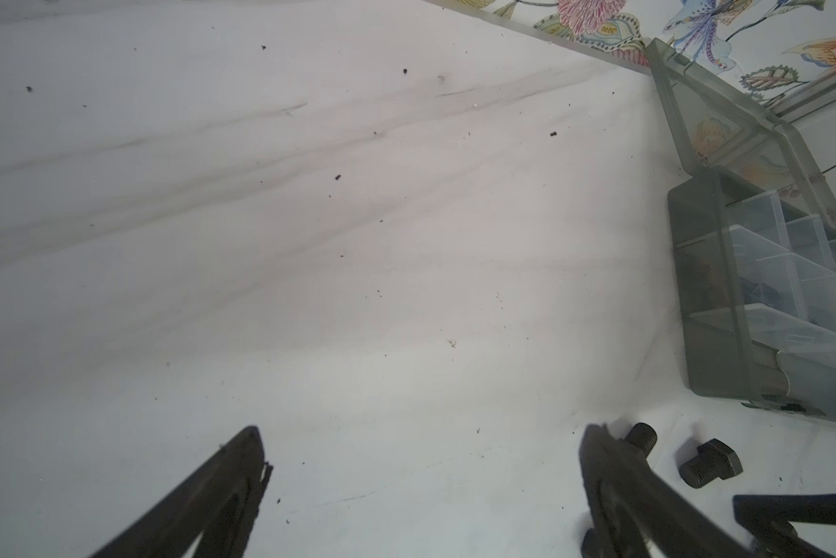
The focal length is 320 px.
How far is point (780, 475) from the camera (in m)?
0.291
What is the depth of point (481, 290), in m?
0.228
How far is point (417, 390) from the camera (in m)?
0.194
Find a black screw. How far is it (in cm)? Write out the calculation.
Position in the image: (714, 462)
Edges: (680, 474), (735, 452)
Apparent size = √((735 − 680)² + (474 − 452)²) = 59 px
Physical size ≈ 4.4 cm
Depth = focal length × physical size / apparent size = 320 × 4.4 / 59 = 23.9 cm
